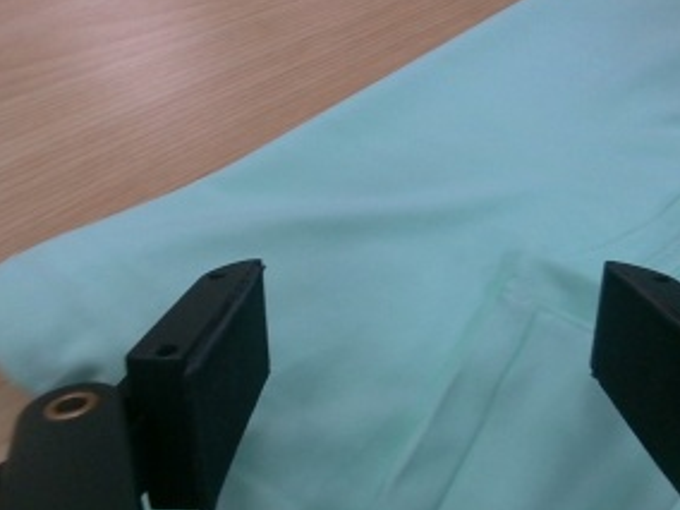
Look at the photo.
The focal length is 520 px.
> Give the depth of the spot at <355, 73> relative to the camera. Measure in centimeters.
About 19.2 cm
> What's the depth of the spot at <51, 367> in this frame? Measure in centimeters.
About 9.5 cm
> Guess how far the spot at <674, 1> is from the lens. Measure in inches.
About 8.4 in
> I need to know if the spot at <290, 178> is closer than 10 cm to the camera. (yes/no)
No
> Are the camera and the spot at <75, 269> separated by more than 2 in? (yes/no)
Yes
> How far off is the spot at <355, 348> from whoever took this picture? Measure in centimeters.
About 13.2 cm
